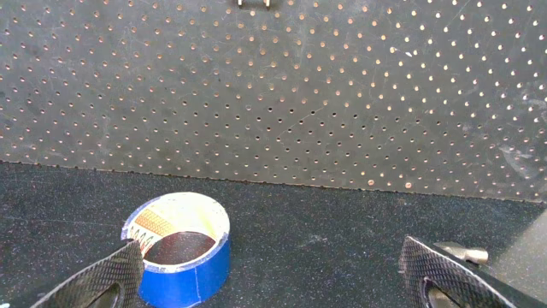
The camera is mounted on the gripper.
- Quick one: depth of pixel 16,19?
- 30.3 cm
- What's the camera depth reading for pixel 266,210?
- 33.4 cm
- Say which is more distant from the camera: pixel 487,169 or pixel 266,270.
- pixel 487,169
- For pixel 307,132 and pixel 178,25, how much farther from the camera is the first?
- 4.8 cm
- Say how far pixel 487,169 is from pixel 16,19.
- 58.1 cm
- Pixel 266,270 and pixel 266,210: distance?
- 8.4 cm
- Pixel 437,101 closer than 16 cm to the lens?
- no
